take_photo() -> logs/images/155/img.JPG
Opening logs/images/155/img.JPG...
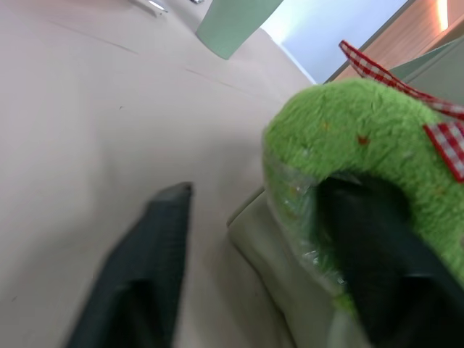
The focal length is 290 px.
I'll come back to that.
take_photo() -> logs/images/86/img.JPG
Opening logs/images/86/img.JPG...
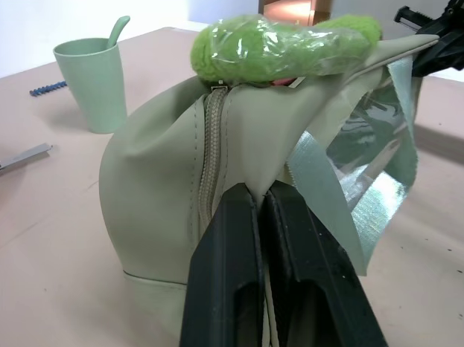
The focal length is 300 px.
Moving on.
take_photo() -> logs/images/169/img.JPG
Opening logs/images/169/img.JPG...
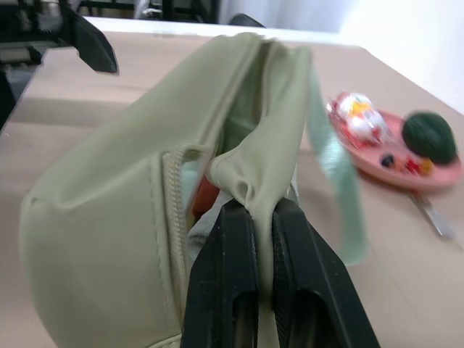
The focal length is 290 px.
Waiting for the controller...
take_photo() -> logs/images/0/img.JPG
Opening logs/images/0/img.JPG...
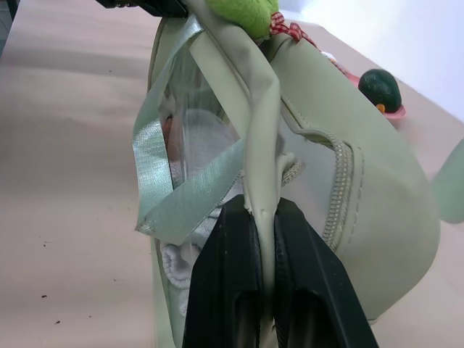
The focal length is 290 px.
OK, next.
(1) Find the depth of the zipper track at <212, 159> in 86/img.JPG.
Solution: The zipper track at <212, 159> in 86/img.JPG has a depth from the camera of 111 mm.
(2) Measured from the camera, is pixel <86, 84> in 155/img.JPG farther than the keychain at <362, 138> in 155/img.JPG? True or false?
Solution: true
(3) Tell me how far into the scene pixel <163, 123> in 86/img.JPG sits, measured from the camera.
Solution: The depth of pixel <163, 123> in 86/img.JPG is 129 mm.
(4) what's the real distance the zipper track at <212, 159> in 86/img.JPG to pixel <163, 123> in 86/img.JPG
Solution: Straight-line distance, the zipper track at <212, 159> in 86/img.JPG to pixel <163, 123> in 86/img.JPG: 33 mm.
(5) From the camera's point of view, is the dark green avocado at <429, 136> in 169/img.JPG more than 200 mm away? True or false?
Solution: true
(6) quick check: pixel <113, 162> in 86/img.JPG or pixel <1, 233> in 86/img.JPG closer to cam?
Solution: Between pixel <113, 162> in 86/img.JPG and pixel <1, 233> in 86/img.JPG, the lens is nearest to pixel <113, 162> in 86/img.JPG.
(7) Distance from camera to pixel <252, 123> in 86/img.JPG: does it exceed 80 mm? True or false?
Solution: true
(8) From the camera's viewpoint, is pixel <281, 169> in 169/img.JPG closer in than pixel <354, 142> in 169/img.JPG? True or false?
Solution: true
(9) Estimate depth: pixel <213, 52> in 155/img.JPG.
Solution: Pixel <213, 52> in 155/img.JPG has a depth from the camera of 341 mm.
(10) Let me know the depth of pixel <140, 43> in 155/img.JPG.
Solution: The range from the camera to pixel <140, 43> in 155/img.JPG is 229 mm.
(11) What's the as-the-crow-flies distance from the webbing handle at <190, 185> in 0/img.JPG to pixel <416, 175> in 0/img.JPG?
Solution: The straight-line distance between the webbing handle at <190, 185> in 0/img.JPG and pixel <416, 175> in 0/img.JPG is 85 mm.
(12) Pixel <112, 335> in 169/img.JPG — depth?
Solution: Measured from the camera, pixel <112, 335> in 169/img.JPG is 101 mm away.
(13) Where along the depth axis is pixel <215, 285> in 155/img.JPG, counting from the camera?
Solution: Measured from the camera, pixel <215, 285> in 155/img.JPG is 124 mm away.
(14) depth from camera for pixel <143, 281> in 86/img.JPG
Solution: The camera is separated from pixel <143, 281> in 86/img.JPG by 141 mm.
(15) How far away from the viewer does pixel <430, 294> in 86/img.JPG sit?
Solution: Relative to the camera, pixel <430, 294> in 86/img.JPG sits at a depth of 208 mm.
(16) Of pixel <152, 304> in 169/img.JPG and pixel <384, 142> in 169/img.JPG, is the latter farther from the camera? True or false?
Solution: true
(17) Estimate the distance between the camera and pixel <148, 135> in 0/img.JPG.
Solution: The distance between the camera and pixel <148, 135> in 0/img.JPG comes out to 196 mm.
